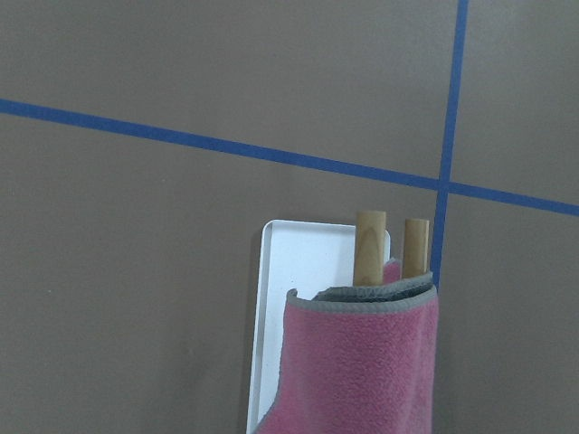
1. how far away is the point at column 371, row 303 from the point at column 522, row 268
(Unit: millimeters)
Measured in 3D, the distance from the point at column 522, row 268 to the point at column 371, row 303 is 247 millimeters.
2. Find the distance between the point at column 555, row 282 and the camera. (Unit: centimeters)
The point at column 555, row 282 lies at roughly 39 centimeters from the camera.
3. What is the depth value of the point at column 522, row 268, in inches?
The point at column 522, row 268 lies at roughly 15 inches from the camera.
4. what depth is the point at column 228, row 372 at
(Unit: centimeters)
The z-distance from the camera to the point at column 228, row 372 is 32 centimeters.
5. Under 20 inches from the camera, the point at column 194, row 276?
yes
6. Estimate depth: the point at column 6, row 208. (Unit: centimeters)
The estimated depth of the point at column 6, row 208 from the camera is 30 centimeters.
